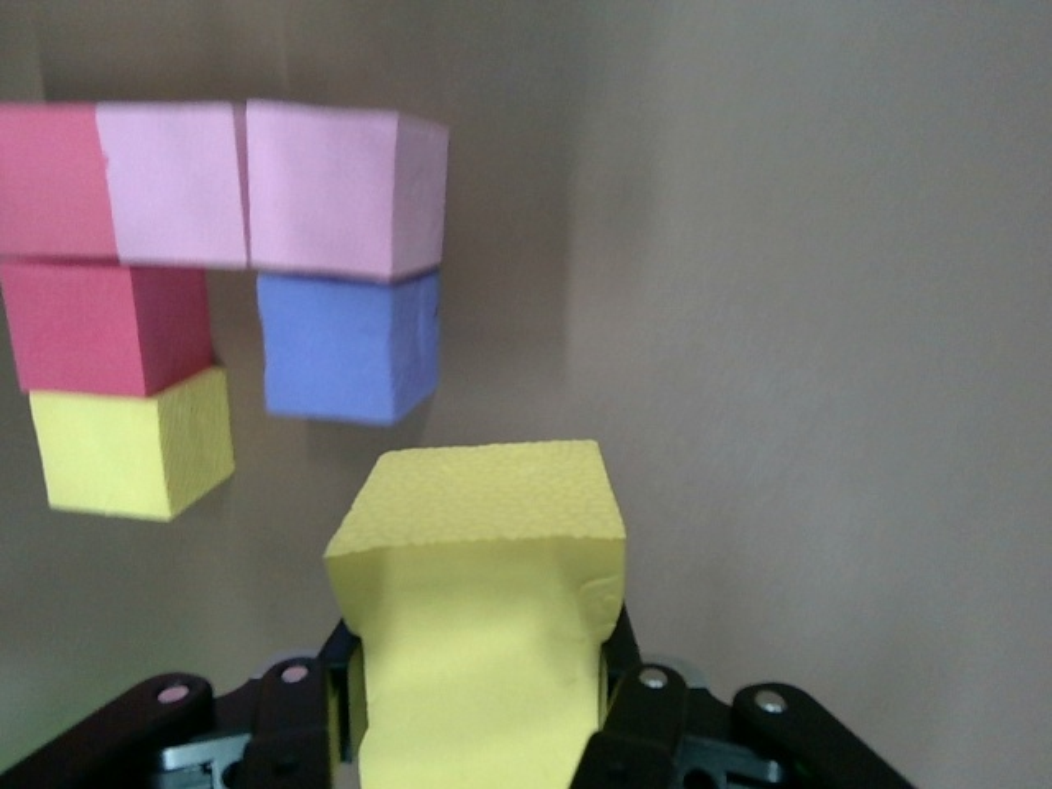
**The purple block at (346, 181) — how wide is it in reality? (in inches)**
Just about 3.2in.

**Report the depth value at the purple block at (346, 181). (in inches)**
The camera is 9.4in from the purple block at (346, 181).

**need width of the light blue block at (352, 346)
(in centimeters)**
7.7cm

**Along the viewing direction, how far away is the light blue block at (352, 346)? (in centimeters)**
Its depth is about 26.2cm.

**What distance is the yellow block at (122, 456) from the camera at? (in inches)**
I'd say 11.7in.

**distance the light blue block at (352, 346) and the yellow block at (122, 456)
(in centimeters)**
~13.3cm

